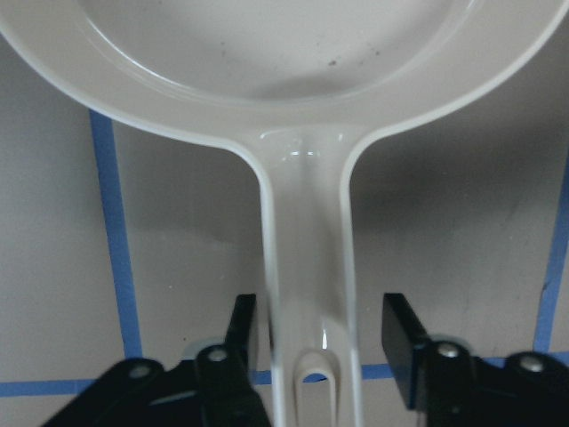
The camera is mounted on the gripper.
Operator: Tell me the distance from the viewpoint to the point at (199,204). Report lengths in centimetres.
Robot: ~21.0 centimetres
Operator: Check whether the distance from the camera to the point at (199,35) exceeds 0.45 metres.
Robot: No
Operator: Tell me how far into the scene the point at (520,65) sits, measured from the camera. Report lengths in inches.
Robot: ~5.5 inches
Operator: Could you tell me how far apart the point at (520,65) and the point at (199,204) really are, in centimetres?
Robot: ~14.9 centimetres
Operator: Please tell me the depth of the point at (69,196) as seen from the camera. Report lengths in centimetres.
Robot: ~20.5 centimetres
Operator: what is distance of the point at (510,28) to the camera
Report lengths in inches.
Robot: ~6.1 inches
